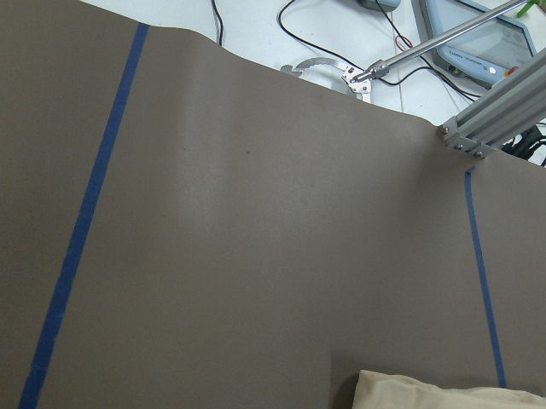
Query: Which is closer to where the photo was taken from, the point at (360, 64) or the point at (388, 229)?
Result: point at (388, 229)
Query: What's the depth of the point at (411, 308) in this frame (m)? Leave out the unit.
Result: 0.376
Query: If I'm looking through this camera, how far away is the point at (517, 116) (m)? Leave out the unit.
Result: 0.431
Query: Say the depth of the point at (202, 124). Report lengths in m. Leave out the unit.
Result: 0.369
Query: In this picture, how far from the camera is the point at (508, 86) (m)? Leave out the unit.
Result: 0.416
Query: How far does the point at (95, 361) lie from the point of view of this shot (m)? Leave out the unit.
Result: 0.262
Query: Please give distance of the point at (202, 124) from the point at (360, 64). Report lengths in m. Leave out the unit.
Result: 0.406
